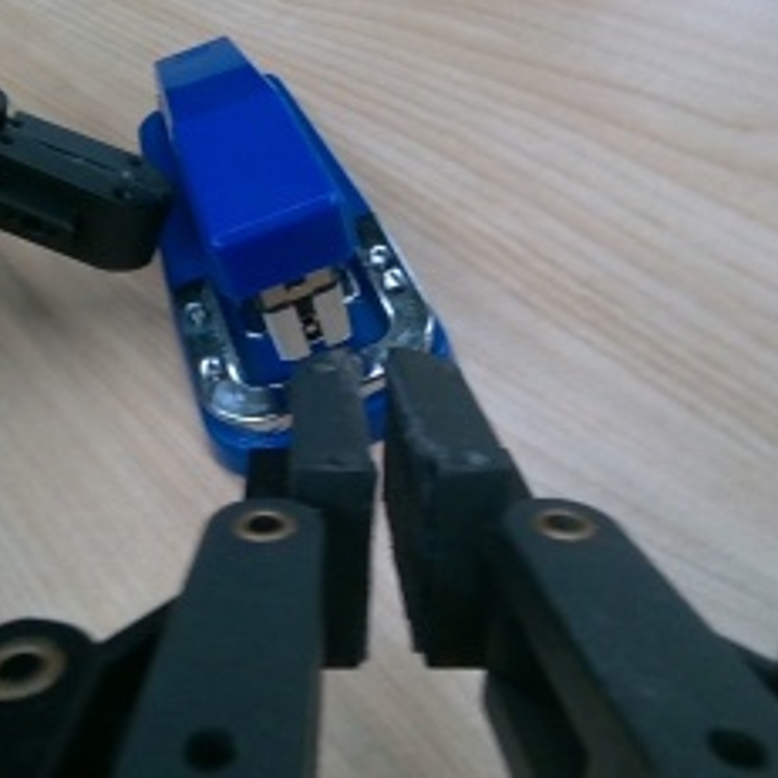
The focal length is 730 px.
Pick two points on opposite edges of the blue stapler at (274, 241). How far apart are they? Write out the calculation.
True span: about 5.2 cm
Opposite edges: (166, 275), (369, 212)
Apparent span = sqrt((369 - 166)^2 + (275 - 212)^2) = 213 px
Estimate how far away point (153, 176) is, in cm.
17.1
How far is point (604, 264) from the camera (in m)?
0.174
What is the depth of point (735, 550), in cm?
13.0
